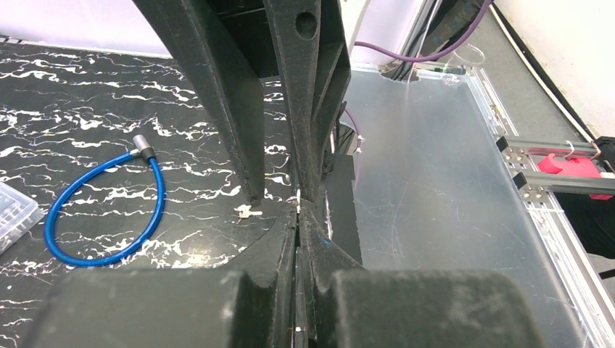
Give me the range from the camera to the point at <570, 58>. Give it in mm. approx. 2249mm
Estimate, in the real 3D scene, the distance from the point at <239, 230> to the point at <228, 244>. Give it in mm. approx. 32mm
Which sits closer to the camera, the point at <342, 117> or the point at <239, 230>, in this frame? the point at <239, 230>
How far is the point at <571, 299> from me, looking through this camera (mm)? approx. 567mm
